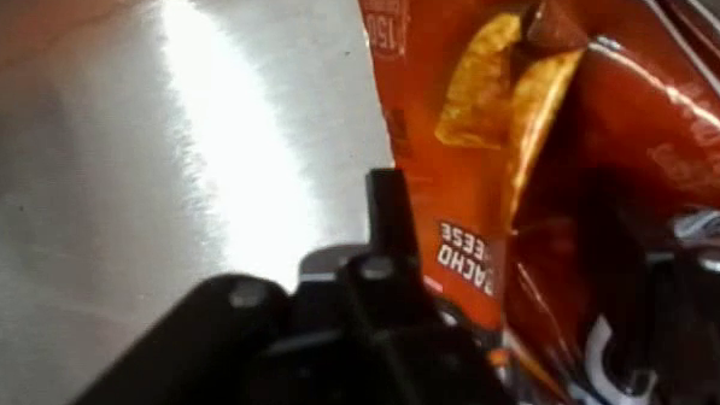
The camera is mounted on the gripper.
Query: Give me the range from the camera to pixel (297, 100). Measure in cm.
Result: It's roughly 21.6 cm from the lens.
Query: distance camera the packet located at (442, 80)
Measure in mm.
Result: Roughly 167 mm from the viewpoint.
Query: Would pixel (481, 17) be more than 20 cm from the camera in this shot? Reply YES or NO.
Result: NO
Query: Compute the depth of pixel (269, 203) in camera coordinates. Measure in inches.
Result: Estimated at 8.9 in.
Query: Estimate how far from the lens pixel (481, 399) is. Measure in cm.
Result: 9.4 cm from the camera.
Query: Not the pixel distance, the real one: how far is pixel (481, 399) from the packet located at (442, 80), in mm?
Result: That's roughly 85 mm.
